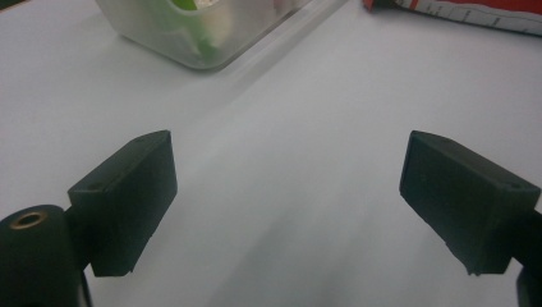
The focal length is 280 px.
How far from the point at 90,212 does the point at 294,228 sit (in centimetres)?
9.5

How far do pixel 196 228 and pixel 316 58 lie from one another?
161mm

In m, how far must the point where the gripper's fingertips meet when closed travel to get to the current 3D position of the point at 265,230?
0.053

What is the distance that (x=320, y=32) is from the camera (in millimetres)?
247

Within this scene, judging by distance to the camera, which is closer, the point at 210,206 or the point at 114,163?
the point at 114,163

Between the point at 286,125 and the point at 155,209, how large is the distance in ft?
0.370

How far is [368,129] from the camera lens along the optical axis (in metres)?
0.175

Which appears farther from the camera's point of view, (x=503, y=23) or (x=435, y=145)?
(x=503, y=23)

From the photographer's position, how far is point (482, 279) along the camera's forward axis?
11.9cm

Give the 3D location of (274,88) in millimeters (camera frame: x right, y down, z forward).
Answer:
(2, -47, 203)

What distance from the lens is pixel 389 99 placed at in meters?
0.191

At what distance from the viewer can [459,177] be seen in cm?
6.6

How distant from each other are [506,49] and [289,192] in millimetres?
218

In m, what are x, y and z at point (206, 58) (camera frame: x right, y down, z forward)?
(-0.047, -0.070, 0.203)

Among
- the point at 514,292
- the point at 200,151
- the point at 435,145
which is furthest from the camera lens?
the point at 200,151

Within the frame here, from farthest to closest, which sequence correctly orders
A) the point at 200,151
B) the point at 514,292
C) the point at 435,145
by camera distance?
the point at 200,151
the point at 514,292
the point at 435,145

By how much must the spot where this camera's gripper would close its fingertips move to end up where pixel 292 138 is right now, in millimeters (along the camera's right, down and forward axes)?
(8, -5, 66)

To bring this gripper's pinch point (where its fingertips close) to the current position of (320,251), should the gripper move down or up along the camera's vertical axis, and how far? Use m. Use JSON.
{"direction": "down", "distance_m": 0.051}

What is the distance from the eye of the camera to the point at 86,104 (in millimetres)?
205

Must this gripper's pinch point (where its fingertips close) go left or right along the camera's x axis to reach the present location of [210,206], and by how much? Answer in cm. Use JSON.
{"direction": "left", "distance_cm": 3.7}

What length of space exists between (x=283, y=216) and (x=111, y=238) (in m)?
0.089

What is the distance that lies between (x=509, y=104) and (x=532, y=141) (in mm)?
32

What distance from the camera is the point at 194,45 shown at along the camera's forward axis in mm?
194

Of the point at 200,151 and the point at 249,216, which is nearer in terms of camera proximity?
the point at 249,216

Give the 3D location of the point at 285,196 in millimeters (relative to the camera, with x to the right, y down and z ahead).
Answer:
(8, 23, 150)

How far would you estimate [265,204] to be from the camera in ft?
0.483

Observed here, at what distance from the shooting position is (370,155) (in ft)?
0.535
